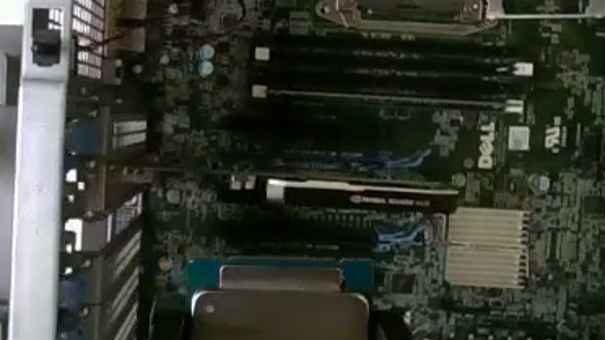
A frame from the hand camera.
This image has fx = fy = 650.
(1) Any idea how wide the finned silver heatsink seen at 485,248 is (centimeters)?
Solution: 4.6
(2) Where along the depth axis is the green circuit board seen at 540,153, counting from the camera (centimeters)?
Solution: 36.6
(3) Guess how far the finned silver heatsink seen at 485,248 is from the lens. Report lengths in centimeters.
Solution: 36.2
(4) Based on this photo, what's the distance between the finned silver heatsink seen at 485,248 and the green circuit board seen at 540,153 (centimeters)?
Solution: 6.3
